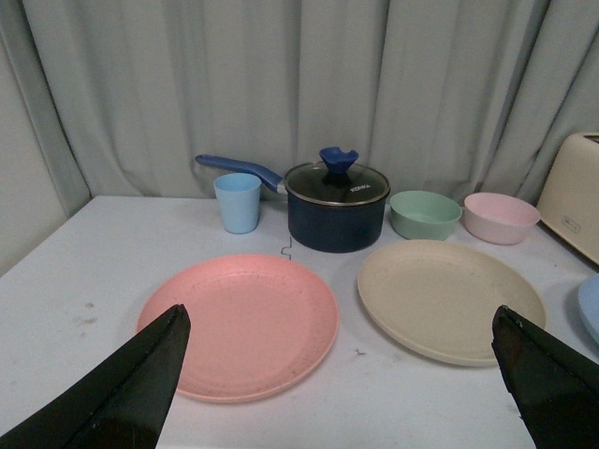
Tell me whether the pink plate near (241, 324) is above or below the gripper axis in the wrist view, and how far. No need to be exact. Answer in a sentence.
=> Offset is 25 centimetres down.
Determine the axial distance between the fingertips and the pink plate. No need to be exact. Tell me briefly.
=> Still 25 centimetres.
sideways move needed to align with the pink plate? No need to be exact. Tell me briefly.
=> From here, 8 centimetres to the left.
